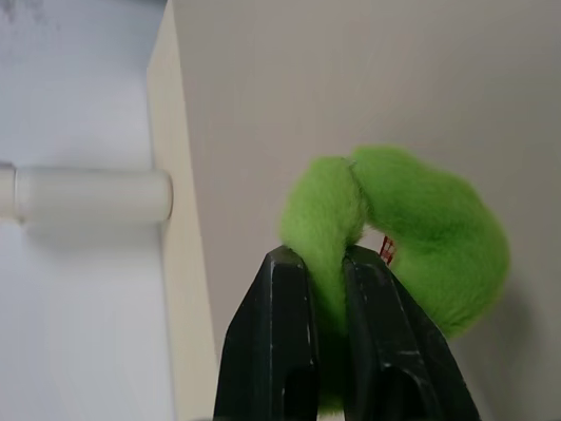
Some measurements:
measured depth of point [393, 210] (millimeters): 94
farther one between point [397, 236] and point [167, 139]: point [167, 139]
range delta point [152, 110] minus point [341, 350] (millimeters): 631
